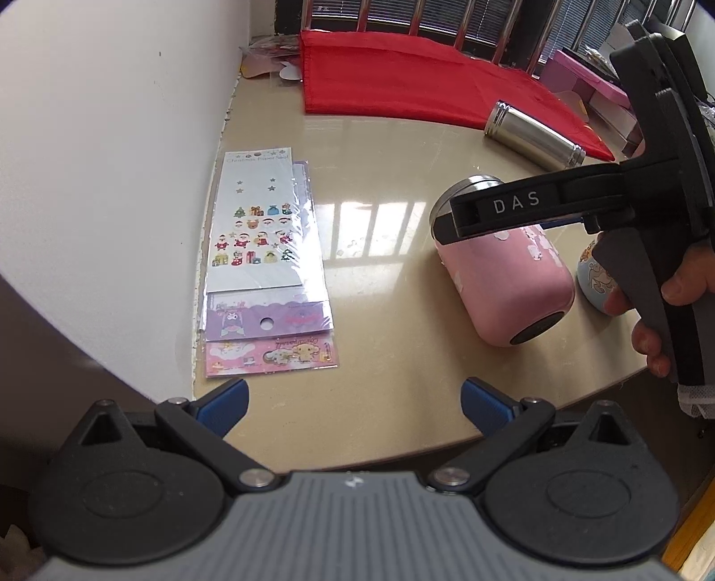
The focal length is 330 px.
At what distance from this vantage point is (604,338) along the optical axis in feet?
0.873

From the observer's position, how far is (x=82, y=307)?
0.275ft

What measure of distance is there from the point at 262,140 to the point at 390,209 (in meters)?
0.182

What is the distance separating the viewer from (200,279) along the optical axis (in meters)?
0.239

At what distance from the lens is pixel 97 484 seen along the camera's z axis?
44 mm

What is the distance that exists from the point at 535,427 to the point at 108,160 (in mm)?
175

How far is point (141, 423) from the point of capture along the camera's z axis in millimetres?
79

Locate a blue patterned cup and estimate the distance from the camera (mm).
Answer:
(594,277), 264 mm

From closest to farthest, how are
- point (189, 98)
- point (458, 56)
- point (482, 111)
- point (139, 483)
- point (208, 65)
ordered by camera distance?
point (139, 483)
point (189, 98)
point (208, 65)
point (482, 111)
point (458, 56)

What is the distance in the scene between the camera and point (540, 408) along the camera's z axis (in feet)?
0.284

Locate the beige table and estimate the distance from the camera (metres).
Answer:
(380, 148), 0.370 metres

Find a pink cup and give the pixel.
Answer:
(505, 277)

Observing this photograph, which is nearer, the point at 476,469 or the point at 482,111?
the point at 476,469

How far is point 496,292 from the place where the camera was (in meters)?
0.204

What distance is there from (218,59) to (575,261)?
47.8cm

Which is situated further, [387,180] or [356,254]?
[387,180]

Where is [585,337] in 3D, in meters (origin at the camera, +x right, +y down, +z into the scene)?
(0.217, 0.035, 0.263)

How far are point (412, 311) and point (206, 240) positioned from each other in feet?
0.585

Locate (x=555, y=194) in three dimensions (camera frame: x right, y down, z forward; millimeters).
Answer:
(81, -43, 115)

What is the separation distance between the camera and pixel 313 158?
0.341m
